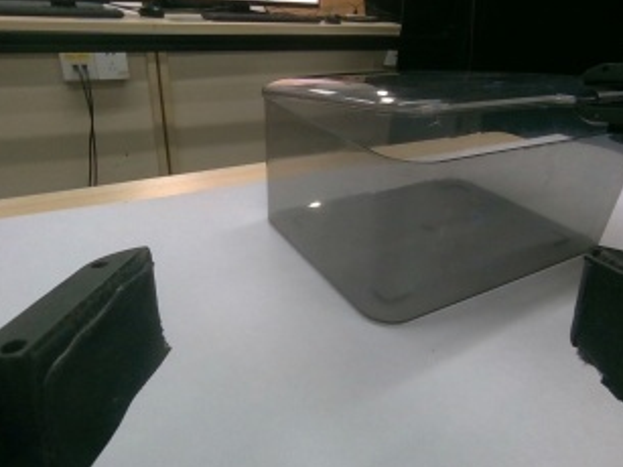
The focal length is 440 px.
The distance from the camera to the box at <437, 236> is two hundred thirty millimetres.
Point <384, 59> appears at a camera distance of one thousand seven hundred sixty-one millimetres.
Point <274, 439> has a depth from the camera of one hundred eighty-four millimetres.
The distance between the lens and point <619, 15> is one thousand sixty-two millimetres.
The picture puts point <191, 258> at a depth of three hundred three millimetres.
The picture puts point <455, 181> at a depth of two hundred sixteen millimetres.
Judging by eye, point <459, 234> is two hundred thirty-seven millimetres from the camera.
The z-distance from the camera to point <473, 31> is one thousand three hundred seventy-eight millimetres.
